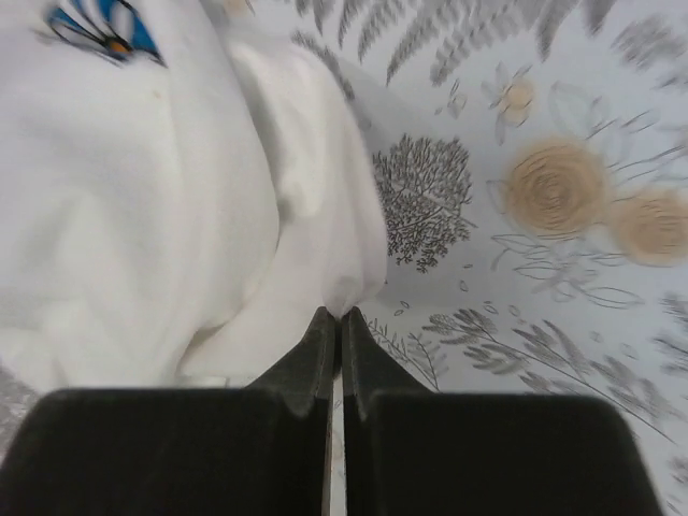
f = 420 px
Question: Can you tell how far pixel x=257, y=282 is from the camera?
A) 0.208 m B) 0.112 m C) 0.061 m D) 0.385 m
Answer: A)

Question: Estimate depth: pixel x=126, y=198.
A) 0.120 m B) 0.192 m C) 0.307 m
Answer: B)

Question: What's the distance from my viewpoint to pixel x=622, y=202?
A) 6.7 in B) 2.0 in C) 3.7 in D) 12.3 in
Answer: A)

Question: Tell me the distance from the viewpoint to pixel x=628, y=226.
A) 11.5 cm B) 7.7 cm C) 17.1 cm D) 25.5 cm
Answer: C)

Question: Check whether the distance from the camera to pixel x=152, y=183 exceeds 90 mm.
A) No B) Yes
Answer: B)

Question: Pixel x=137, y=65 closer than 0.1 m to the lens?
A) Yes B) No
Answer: B)

